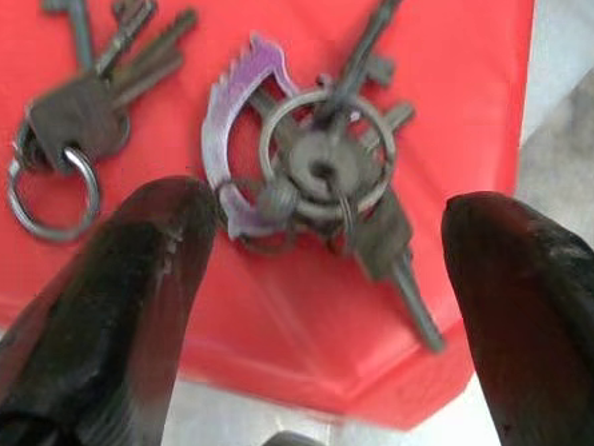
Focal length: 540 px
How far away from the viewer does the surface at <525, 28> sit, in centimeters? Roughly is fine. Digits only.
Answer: 17
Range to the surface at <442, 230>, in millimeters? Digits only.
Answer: 111
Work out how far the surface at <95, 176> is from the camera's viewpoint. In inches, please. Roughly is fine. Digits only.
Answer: 6
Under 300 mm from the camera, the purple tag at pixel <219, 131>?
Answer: Yes
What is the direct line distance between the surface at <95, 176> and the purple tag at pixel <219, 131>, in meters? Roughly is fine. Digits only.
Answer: 0.04
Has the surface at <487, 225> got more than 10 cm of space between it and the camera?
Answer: No
